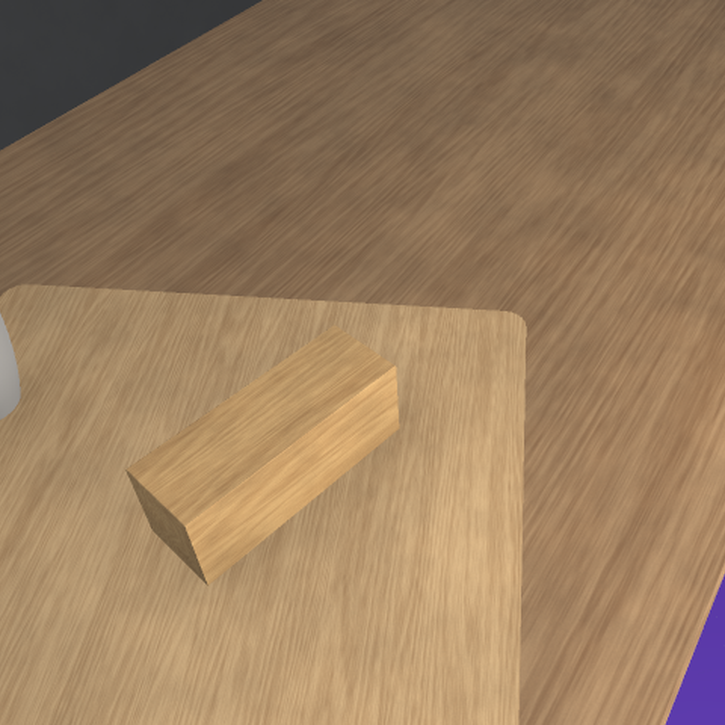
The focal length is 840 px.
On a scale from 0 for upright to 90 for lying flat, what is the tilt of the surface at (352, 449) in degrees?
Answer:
0
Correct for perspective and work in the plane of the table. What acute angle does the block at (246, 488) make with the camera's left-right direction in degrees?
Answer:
44
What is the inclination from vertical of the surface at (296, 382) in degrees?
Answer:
90
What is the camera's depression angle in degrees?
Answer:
46
